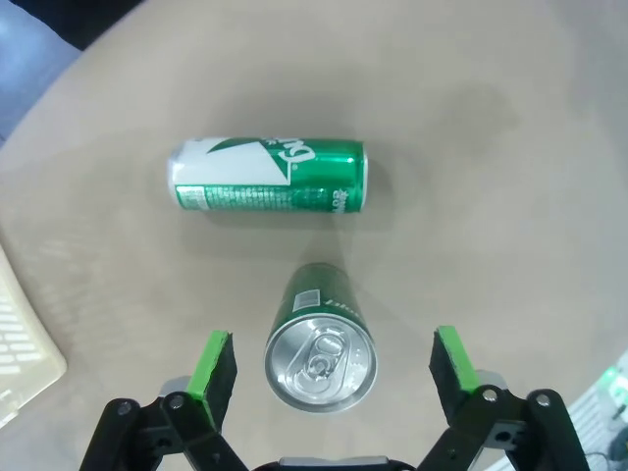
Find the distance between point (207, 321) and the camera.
Maybe 284 mm.
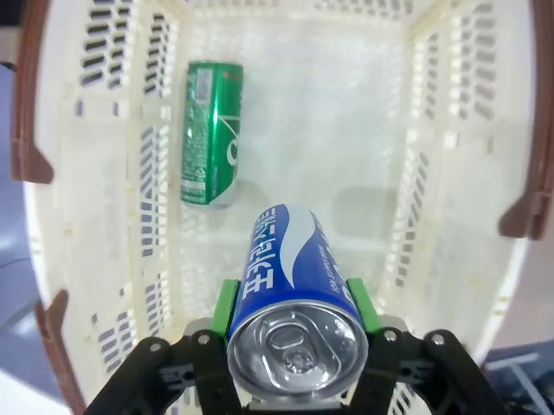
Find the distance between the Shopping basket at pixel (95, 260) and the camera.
Maybe 190 mm.
